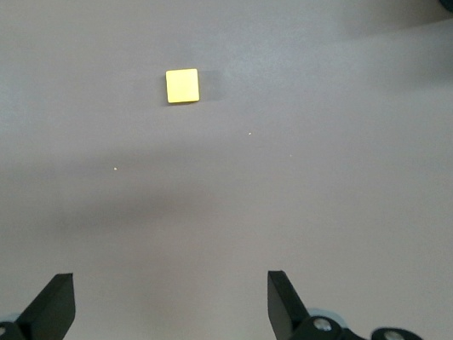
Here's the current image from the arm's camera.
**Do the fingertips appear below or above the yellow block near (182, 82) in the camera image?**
below

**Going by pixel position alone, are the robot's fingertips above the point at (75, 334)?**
yes

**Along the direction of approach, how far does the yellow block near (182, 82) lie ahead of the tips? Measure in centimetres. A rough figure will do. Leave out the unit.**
38

